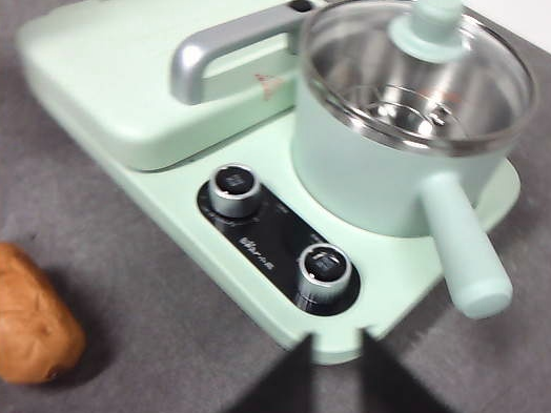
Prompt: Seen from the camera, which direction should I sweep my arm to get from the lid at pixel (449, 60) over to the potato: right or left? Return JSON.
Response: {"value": "left"}

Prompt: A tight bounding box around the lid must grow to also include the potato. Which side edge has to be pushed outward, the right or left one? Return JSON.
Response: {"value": "left"}

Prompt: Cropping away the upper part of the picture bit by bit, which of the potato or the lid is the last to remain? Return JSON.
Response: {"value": "the potato"}

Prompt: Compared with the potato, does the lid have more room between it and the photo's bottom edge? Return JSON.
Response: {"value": "yes"}

